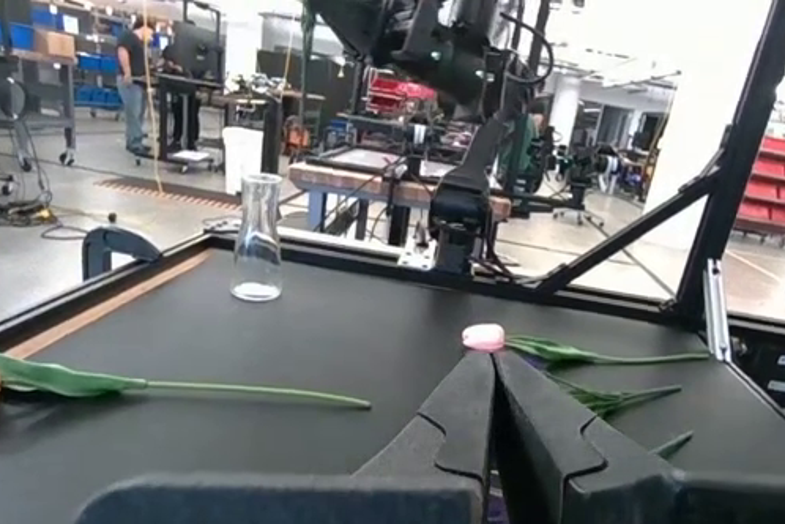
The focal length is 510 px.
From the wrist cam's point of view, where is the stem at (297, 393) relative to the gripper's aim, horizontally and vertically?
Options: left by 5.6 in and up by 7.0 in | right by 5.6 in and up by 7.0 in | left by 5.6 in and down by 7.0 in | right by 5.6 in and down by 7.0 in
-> left by 5.6 in and down by 7.0 in
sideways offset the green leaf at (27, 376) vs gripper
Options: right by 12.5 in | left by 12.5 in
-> left by 12.5 in
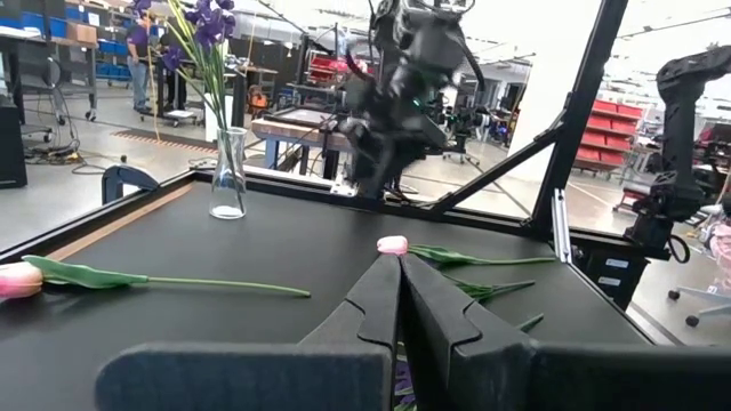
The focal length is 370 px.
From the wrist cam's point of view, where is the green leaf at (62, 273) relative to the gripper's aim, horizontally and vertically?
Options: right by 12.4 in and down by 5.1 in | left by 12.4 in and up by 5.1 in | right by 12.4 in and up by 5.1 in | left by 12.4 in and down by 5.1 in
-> left by 12.4 in and down by 5.1 in
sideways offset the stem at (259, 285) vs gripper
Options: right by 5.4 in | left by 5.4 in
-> left by 5.4 in
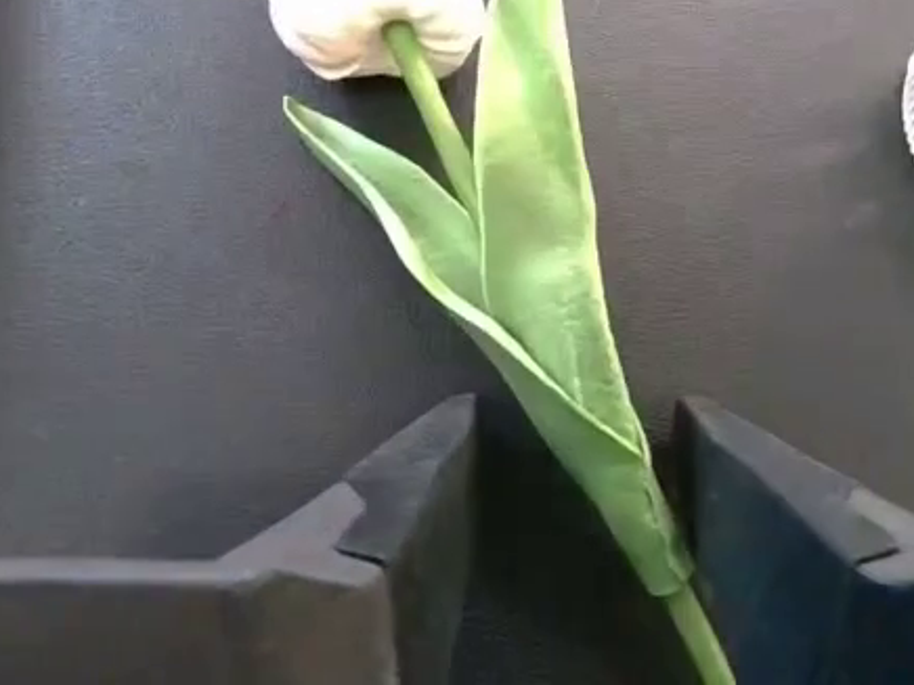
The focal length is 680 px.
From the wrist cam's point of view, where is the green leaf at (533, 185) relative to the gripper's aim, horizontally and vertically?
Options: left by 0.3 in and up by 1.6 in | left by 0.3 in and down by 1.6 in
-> left by 0.3 in and up by 1.6 in
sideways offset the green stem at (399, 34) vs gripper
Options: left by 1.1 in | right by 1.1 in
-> left by 1.1 in
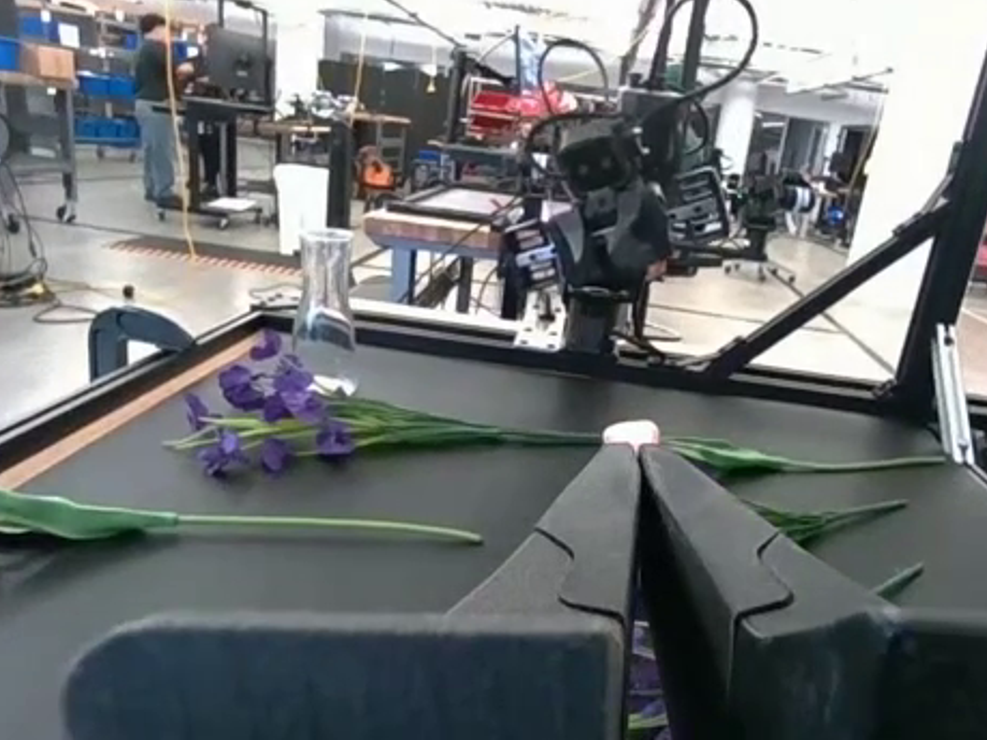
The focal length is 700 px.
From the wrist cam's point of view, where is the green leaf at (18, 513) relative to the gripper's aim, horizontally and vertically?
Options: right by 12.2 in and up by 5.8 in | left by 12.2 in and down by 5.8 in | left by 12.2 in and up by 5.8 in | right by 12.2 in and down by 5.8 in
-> left by 12.2 in and down by 5.8 in
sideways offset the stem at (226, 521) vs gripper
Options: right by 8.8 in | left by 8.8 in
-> left by 8.8 in
